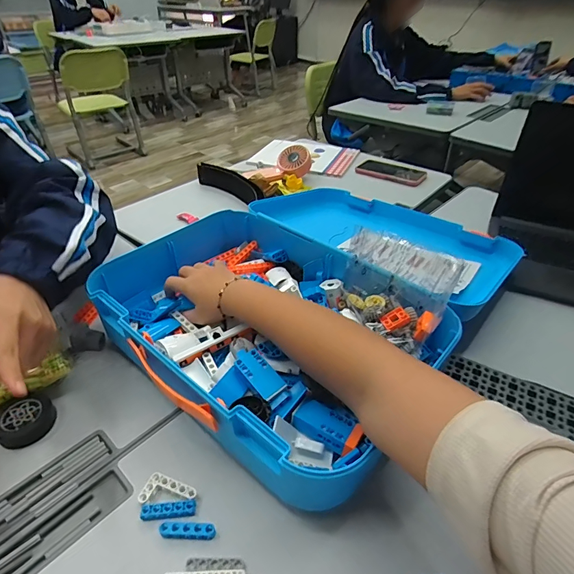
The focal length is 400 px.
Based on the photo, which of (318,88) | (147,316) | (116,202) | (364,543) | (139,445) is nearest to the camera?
(364,543)

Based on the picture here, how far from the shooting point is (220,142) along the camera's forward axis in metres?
2.64

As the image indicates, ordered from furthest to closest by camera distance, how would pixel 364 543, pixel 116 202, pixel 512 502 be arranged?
1. pixel 116 202
2. pixel 364 543
3. pixel 512 502

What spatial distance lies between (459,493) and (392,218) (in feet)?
1.93

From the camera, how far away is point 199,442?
42.6 centimetres

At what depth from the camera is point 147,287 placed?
0.57 meters

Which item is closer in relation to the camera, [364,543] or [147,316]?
[364,543]

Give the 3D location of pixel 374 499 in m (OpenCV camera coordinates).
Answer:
(0.085, 0.207, 0.386)

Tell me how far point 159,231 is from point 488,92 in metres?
1.33

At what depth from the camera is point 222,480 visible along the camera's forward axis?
0.40 m

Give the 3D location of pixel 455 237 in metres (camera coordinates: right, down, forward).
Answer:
(0.296, -0.087, 0.695)

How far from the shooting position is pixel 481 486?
9.35 inches

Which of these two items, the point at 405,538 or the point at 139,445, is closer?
the point at 405,538

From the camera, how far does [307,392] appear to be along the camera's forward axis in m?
0.43

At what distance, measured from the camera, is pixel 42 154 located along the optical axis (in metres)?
0.62

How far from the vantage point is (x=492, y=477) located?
9.20 inches

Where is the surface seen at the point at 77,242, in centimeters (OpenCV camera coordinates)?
(-24.5, -5.3, 46.4)

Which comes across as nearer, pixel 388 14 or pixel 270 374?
pixel 270 374

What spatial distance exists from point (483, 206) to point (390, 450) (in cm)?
80.2

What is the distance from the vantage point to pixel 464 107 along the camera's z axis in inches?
51.01

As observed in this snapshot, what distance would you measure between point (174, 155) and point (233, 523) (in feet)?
8.11

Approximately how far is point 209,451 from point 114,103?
2.38 m

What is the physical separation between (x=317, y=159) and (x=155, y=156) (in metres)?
1.79
